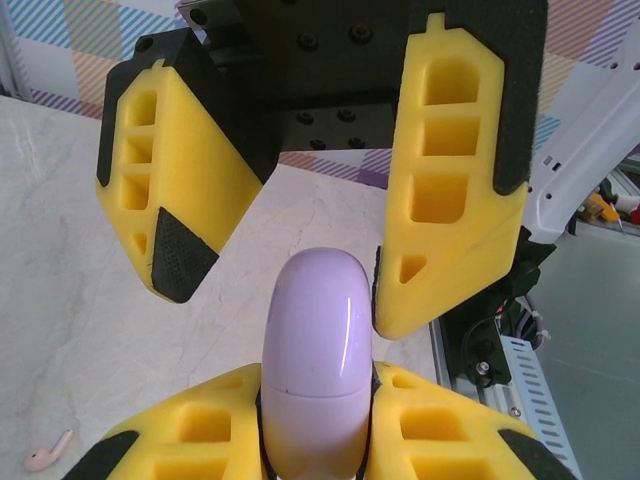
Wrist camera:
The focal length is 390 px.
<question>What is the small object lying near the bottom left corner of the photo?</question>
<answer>It is a pink wireless earbud.</answer>
<question>Which is nearer to the camera, would you say: the spot at <515, 201> or the spot at <22, 374>? Tell me briefly.</question>
<answer>The spot at <515, 201> is closest.</answer>
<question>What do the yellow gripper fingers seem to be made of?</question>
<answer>They seem to be made of molded or 3D-printed plastic.</answer>
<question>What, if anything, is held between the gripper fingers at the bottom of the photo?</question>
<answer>A glossy light purple case</answer>
<question>Say the depth of the purple charging case at <312, 331>. Tell me briefly.</question>
<answer>2.6in.</answer>
